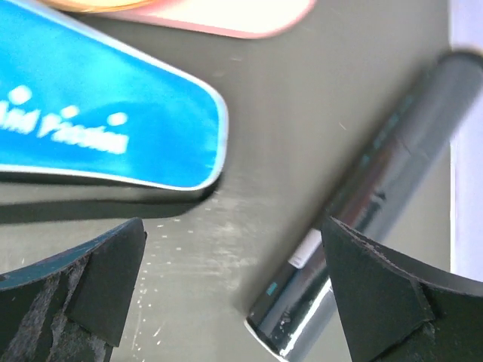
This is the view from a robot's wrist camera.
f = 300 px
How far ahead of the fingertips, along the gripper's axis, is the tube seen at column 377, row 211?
9.7 centimetres
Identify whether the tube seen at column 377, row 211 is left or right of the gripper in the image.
Right
